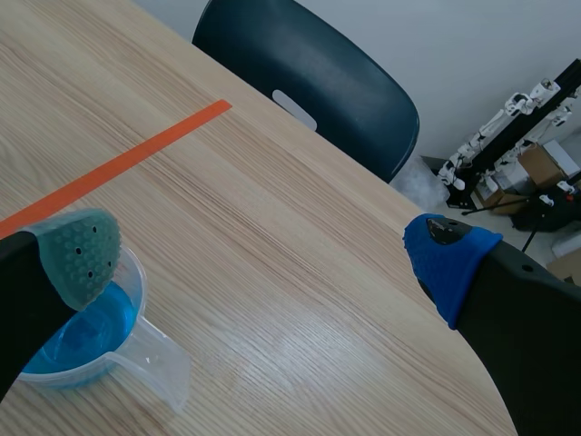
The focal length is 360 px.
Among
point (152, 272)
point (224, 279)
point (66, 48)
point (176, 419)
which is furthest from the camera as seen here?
point (66, 48)

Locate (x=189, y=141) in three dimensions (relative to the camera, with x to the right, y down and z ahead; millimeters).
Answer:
(-127, -89, 422)

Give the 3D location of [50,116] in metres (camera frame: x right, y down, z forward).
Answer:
(-0.262, -0.106, 0.373)

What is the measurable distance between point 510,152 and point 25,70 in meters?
1.72

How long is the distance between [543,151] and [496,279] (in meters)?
2.02

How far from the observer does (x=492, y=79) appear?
134.0 cm

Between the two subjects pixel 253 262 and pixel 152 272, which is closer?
pixel 152 272

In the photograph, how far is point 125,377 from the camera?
0.876ft

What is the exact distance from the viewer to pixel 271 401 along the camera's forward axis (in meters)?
0.29

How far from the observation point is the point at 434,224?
9.9 cm

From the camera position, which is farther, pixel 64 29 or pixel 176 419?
pixel 64 29

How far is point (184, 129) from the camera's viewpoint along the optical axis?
0.43 metres

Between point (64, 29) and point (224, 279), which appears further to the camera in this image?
point (64, 29)

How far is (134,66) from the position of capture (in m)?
0.46

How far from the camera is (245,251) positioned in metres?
0.37

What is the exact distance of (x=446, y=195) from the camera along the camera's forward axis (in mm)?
1620

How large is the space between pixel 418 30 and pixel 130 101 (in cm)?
107.3

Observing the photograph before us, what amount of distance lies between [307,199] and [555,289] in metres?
0.38

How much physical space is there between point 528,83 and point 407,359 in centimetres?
144.0

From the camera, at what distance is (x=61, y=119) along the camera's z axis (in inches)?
14.80

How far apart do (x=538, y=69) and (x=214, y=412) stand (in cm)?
159.6

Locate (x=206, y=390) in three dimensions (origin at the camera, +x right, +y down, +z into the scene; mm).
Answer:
(-72, 139, 282)

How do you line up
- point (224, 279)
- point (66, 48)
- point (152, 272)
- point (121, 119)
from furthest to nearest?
point (66, 48), point (121, 119), point (224, 279), point (152, 272)
